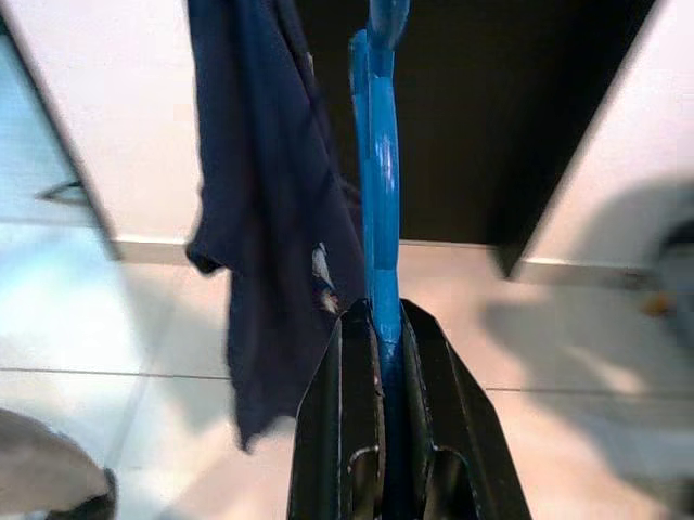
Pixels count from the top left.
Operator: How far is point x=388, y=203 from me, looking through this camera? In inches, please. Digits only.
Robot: 3.6
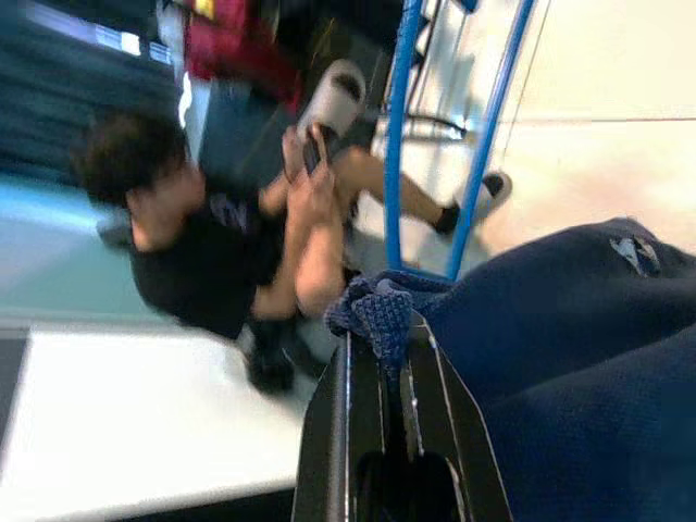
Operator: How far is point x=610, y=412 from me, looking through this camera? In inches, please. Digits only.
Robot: 3.9
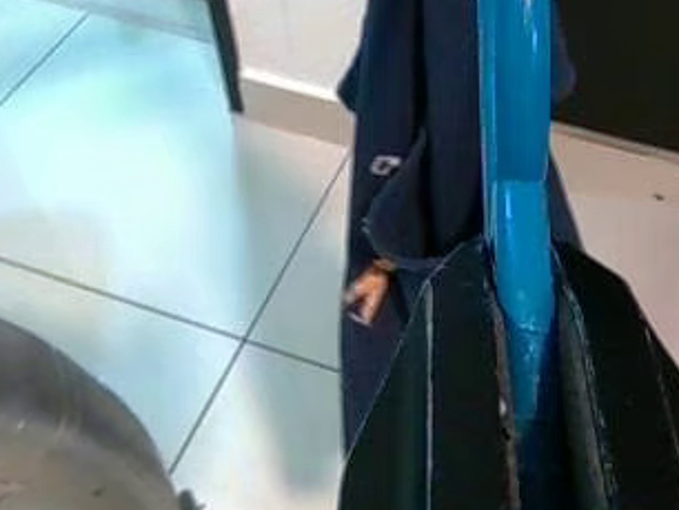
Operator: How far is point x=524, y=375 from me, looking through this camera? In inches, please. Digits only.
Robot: 3.2
